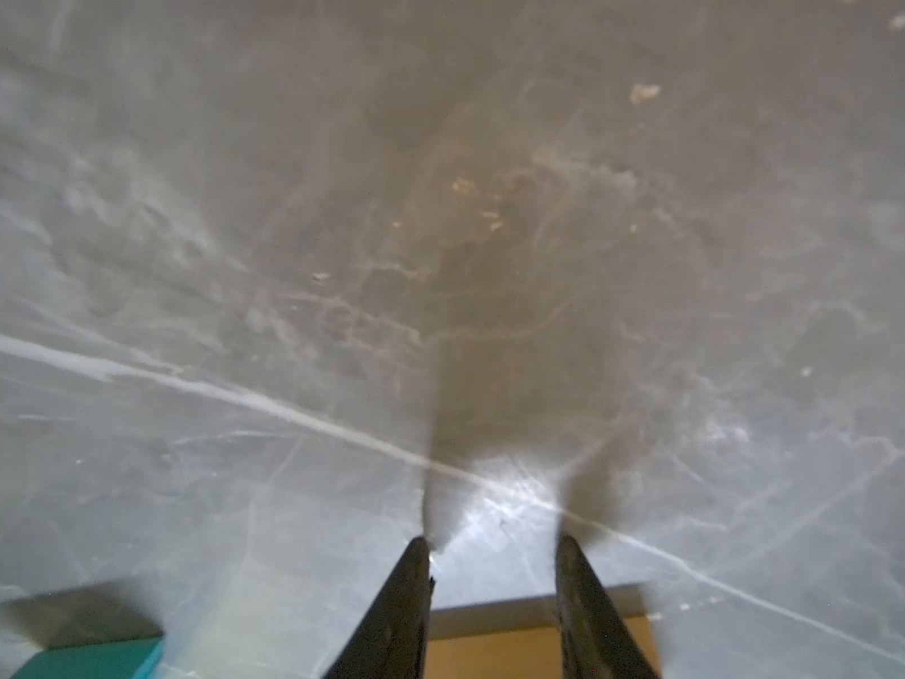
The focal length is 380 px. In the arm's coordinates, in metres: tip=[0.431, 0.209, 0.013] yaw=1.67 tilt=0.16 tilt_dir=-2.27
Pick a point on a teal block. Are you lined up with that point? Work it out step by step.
Teal block: pixel (121, 658)
Where the gripper would land: (481, 543)
Error right in the picture ≈ -0.115 m
Error up in the picture ≈ -0.050 m
Picture right, in the arm's axes = (cos(yaw), sin(yaw)) = (cos(1.67), sin(1.67)) = (-0.099, 0.995)
Picture up, in the arm's axes = (-sin(yaw), cos(yaw)) = (-0.995, -0.099)
Move = error right · picture right + error up · picture up = -0.115 · (-0.099, 0.995) + (-0.050) · (-0.995, -0.099) = (0.061, -0.109) m
Target = tip + move = (0.431, 0.209) + (0.061, -0.109) = (0.492, 0.100) m
Length of the move = √(0.061² + (-0.109)²) = 0.125 m
Lined up (within 0.02 m)? 0.125 ≥ 0.02, so no
